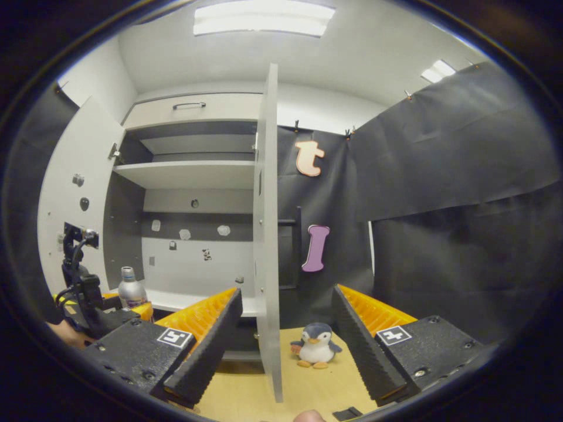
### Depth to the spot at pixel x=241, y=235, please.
69.3 cm from the camera.

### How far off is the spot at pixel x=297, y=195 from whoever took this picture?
Roughly 107.9 cm.

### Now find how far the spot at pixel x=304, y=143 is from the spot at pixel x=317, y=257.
The distance is about 81.0 cm.

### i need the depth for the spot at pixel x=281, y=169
Estimated at 109.3 cm.

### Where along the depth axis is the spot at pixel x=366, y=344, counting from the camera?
About 6.3 cm.

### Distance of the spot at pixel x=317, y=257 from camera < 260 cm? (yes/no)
yes

